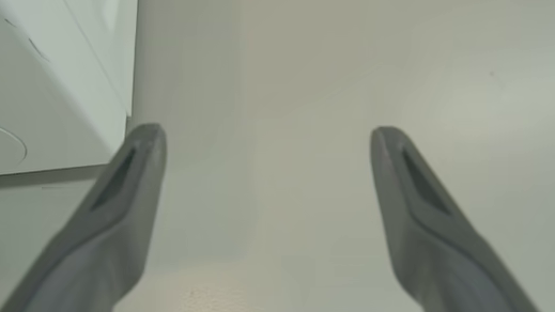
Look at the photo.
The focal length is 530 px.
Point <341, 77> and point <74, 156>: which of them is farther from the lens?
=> point <341, 77>
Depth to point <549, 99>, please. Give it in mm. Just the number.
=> 457
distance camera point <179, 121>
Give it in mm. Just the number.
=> 454
